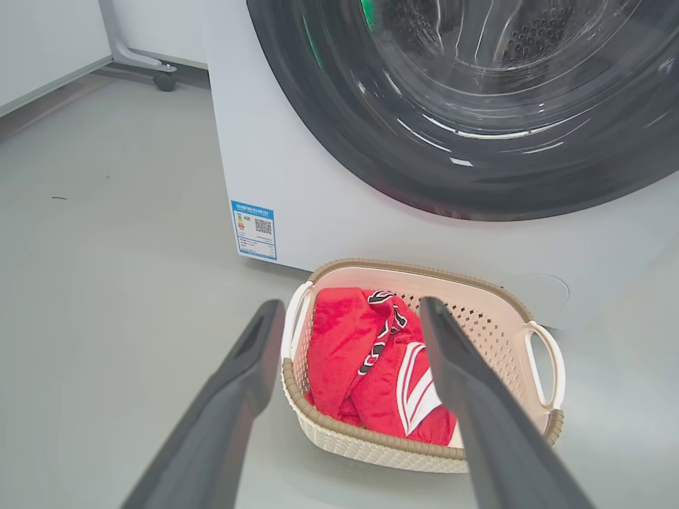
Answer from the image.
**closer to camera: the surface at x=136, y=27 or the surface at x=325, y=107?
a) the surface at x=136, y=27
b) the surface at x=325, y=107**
b

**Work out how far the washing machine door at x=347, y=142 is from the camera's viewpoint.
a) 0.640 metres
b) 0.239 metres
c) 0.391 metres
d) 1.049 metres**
c

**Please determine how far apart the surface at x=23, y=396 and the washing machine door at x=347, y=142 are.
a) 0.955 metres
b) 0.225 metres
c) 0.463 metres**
c

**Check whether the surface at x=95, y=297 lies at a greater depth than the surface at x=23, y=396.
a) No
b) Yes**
b

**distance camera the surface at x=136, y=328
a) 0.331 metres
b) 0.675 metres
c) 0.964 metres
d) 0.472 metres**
d

